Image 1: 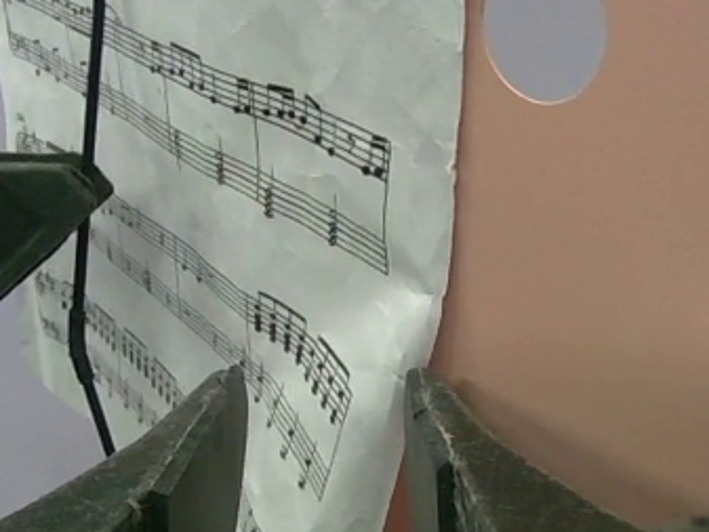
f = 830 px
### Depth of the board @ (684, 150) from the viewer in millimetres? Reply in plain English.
Measured from the camera, the board @ (684, 150) is 96mm away.

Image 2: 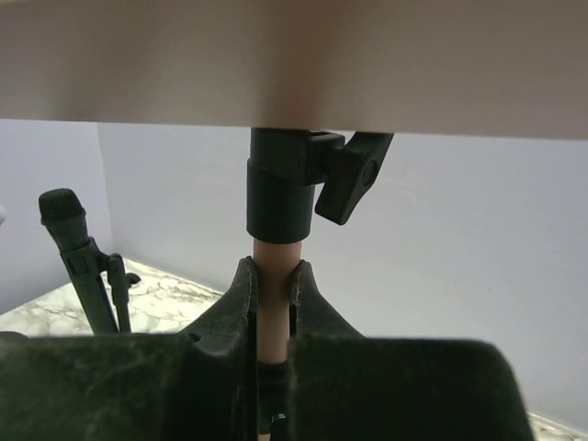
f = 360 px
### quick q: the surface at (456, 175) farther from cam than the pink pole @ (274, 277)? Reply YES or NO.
YES

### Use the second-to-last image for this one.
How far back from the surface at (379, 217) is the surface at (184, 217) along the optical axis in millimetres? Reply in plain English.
The depth gap between the surface at (379, 217) and the farther surface at (184, 217) is 56mm.

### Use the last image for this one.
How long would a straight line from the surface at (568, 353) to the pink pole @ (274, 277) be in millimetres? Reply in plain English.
The straight-line distance between the surface at (568, 353) and the pink pole @ (274, 277) is 560mm.

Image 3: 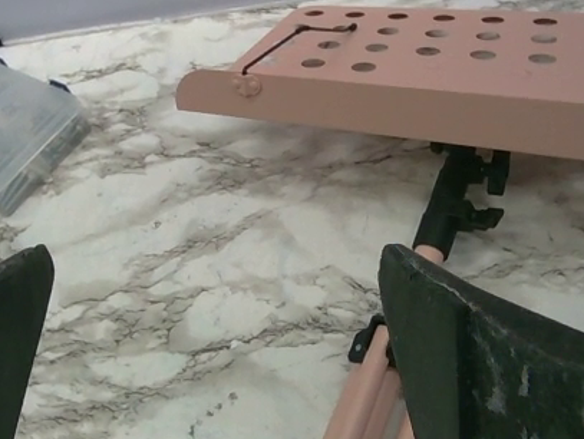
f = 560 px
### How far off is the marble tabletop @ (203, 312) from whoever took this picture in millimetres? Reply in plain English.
The scene depth at the marble tabletop @ (203, 312) is 429mm.

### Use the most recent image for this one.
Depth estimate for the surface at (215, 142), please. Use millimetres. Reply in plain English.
From the lens, the surface at (215, 142) is about 523mm away.

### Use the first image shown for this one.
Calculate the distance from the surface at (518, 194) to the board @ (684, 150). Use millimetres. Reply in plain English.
A straight line from the surface at (518, 194) to the board @ (684, 150) would be 27mm long.

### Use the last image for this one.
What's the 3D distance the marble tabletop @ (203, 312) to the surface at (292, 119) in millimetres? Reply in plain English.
The distance separating the marble tabletop @ (203, 312) and the surface at (292, 119) is roughly 160mm.

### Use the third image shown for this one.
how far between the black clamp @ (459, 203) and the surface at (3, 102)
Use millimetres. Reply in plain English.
The actual distance between the black clamp @ (459, 203) and the surface at (3, 102) is close to 460mm.

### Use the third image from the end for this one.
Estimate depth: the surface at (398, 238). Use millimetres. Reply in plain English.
The image puts the surface at (398, 238) at a depth of 141mm.

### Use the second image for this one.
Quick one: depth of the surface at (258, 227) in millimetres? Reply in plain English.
Measured from the camera, the surface at (258, 227) is 128mm away.

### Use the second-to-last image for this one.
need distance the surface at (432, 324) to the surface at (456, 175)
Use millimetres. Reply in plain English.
Going straight from the surface at (432, 324) to the surface at (456, 175) covers 245mm.

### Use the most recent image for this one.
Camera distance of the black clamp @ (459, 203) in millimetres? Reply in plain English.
The camera's distance to the black clamp @ (459, 203) comes out to 394mm.

